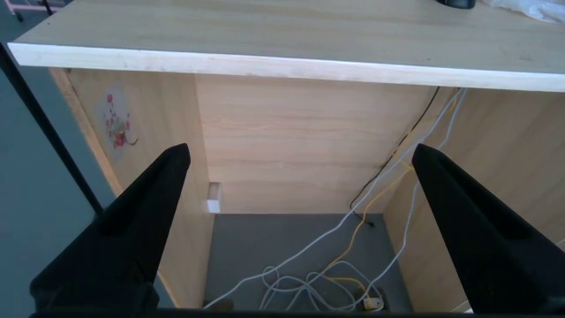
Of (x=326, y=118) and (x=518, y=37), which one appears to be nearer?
(x=518, y=37)

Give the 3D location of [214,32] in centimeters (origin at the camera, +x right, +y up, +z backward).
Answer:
(-6.0, 11.4, -25.3)

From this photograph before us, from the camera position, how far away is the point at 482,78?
0.793 ft

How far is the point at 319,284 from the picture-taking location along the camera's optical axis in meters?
1.076

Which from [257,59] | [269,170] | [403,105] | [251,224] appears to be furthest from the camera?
[251,224]

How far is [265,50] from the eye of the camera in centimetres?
23.2

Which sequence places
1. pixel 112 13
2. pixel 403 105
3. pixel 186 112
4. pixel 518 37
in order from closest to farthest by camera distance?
pixel 112 13 < pixel 518 37 < pixel 186 112 < pixel 403 105

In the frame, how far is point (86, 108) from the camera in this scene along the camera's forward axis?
279 millimetres

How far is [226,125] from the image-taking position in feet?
2.931

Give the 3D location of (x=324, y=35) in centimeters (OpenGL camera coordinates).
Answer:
(3.7, 11.8, -26.9)

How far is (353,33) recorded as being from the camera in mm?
283

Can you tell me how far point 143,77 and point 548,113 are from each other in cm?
77.0

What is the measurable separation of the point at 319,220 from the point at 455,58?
40.69 inches

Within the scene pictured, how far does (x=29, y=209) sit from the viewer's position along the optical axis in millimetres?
1168

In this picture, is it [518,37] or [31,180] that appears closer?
[518,37]

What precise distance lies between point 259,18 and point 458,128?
0.760m

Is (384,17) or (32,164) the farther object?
(32,164)

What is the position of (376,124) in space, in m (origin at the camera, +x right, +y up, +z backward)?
(0.294, 0.124, -0.933)

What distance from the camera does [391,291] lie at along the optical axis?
1086mm

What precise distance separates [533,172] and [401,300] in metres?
0.659

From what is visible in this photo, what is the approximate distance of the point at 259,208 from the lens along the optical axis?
121.4 centimetres

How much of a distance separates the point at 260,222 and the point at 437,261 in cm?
64.9

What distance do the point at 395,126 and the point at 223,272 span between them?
0.785 metres
